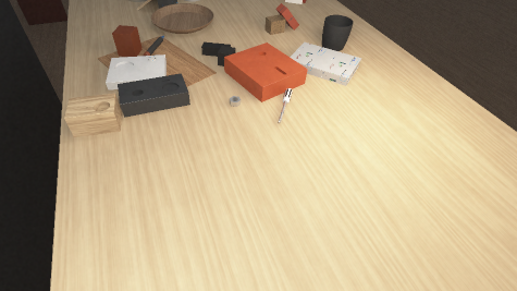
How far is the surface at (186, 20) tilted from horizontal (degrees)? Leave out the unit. 0
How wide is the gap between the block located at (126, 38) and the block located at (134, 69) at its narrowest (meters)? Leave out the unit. 0.034
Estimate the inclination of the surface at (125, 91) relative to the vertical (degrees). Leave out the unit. 90
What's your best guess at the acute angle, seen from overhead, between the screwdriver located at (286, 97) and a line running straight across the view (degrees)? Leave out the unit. 76
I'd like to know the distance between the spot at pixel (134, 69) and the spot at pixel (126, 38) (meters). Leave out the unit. 0.113
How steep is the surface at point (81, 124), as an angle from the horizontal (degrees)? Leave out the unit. 90
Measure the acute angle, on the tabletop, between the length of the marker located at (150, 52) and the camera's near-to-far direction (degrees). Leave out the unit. 8
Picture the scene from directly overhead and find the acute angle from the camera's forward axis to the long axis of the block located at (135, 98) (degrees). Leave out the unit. 65
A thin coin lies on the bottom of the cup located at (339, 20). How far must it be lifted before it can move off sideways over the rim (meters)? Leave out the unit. 0.071
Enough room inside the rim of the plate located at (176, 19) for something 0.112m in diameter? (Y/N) Y.
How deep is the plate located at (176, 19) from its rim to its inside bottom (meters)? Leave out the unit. 0.021
